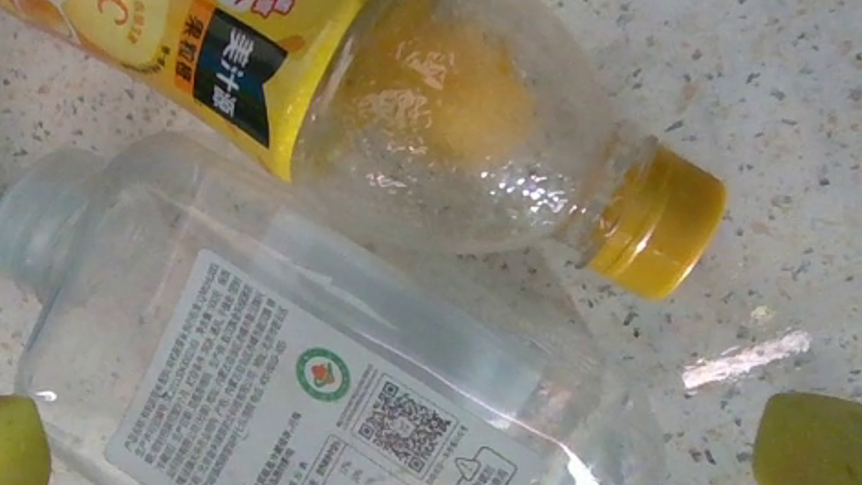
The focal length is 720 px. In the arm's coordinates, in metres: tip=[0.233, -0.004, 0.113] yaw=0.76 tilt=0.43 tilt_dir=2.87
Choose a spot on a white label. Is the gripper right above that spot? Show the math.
White label: at (321, 460)
Spot straight below the gripper: (468, 291)
Offset right in the picture ≈ -0.030 m
Offset up in the picture ≈ -0.035 m
Picture right, in the arm's axes = (cos(yaw), sin(yaw)) = (cos(0.76), sin(0.76)) = (0.725, 0.689)
Picture up, in the arm's axes = (-sin(yaw), cos(yaw)) = (-0.689, 0.725)
Move = offset right * picture right + offset up * picture up = -0.030 * (0.725, 0.689) + (-0.035) * (-0.689, 0.725) = (0.002, -0.046) m
Target = tip + move = (0.233, -0.004) + (0.002, -0.046) = (0.235, -0.050) m
Distance to move = sqrt(0.002^2 + (-0.046)^2) = 0.046 m
Lined up (within 0.02 m)? 0.046 >= 0.02, so no
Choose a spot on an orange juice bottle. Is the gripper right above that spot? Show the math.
Orange juice bottle: at (390, 74)
Spot straight below the gripper: (468, 291)
Offset right in the picture ≈ -0.011 m
Offset up in the picture ≈ 0.048 m
Picture right, in the arm's axes = (cos(yaw), sin(yaw)) = (cos(0.76), sin(0.76)) = (0.725, 0.689)
Picture up, in the arm's axes = (-sin(yaw), cos(yaw)) = (-0.689, 0.725)
Move = offset right * picture right + offset up * picture up = -0.011 * (0.725, 0.689) + 0.048 * (-0.689, 0.725) = (-0.041, 0.027) m
Target = tip + move = (0.233, -0.004) + (-0.041, 0.027) = (0.192, 0.023) m
Distance to move = sqrt((-0.041)^2 + 0.027^2) = 0.049 m
Lined up (within 0.02 m)? 0.049 >= 0.02, so no
